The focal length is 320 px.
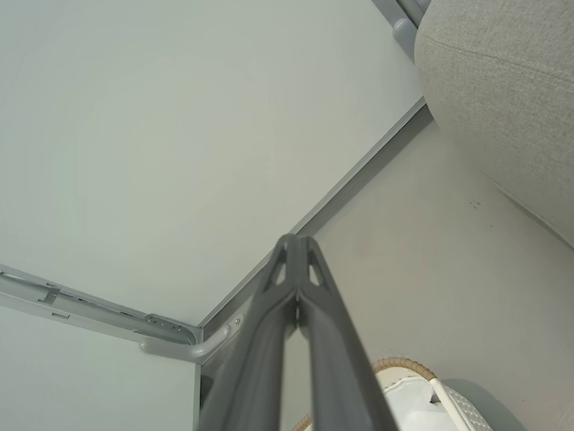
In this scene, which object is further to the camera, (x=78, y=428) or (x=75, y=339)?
(x=75, y=339)

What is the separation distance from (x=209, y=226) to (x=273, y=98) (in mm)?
366

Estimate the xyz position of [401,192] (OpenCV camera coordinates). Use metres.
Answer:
(0.271, -0.055, 0.763)

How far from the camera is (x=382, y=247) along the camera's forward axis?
2.380 feet

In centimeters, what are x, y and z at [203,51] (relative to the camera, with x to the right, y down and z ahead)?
(-15.7, -30.9, 62.6)

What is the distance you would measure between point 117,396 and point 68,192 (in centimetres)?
50.2

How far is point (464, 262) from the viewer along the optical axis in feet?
1.834

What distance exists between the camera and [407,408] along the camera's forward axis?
1.445ft

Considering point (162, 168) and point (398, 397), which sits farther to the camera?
point (162, 168)

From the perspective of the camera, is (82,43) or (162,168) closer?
(82,43)

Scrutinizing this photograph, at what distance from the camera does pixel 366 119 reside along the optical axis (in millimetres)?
759

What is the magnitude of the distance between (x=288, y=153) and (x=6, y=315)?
76.4 cm

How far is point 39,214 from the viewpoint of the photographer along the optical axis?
2.453 feet

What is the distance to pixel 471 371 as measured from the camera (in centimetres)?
46.4

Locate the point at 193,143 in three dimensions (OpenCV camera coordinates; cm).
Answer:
(-20.8, -15.9, 72.3)

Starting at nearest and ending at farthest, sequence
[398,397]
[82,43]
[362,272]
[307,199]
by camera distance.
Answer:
[398,397]
[82,43]
[362,272]
[307,199]

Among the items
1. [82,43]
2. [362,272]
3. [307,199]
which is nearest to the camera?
[82,43]

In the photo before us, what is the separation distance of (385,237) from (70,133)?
70.4cm

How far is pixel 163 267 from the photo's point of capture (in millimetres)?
914

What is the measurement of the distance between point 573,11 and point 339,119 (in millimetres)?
546

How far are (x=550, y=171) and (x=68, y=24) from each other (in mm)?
711

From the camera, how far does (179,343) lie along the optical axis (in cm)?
99.0

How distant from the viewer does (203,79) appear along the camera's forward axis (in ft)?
2.143
